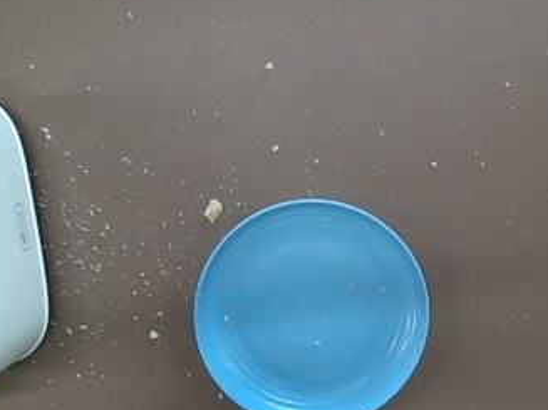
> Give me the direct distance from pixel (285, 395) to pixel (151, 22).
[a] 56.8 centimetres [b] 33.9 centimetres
b
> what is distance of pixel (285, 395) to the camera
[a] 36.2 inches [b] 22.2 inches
b
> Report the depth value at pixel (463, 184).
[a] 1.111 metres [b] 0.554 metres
b
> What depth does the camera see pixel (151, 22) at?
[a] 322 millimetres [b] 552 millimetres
b
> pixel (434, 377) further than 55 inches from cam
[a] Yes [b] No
b
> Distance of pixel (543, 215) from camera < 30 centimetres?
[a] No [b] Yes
a
